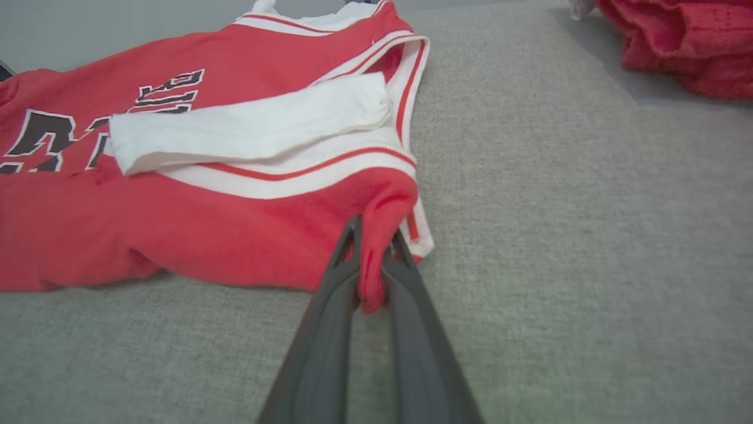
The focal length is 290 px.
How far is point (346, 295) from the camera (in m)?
0.072
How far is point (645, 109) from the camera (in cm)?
14.1
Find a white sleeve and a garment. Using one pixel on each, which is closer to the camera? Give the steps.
White sleeve: at (252, 130), depth ≈ 13.7 cm
Garment: at (97, 225), depth ≈ 11.6 cm
Compare the depths: 11.6 < 13.7
Closer to the camera: garment
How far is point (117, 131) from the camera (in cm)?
12.9
